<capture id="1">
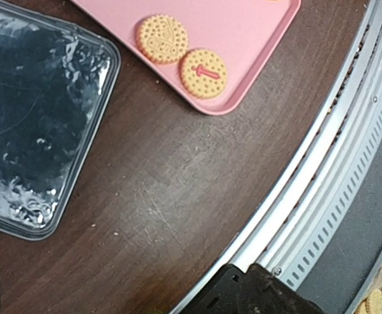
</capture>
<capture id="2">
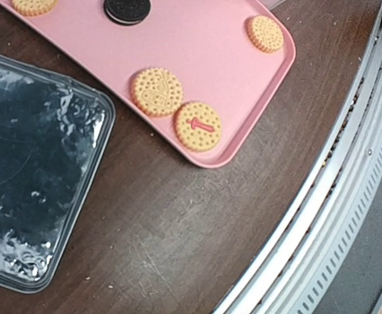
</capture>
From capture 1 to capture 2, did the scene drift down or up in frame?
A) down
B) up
A)

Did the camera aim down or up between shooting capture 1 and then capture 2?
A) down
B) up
B)

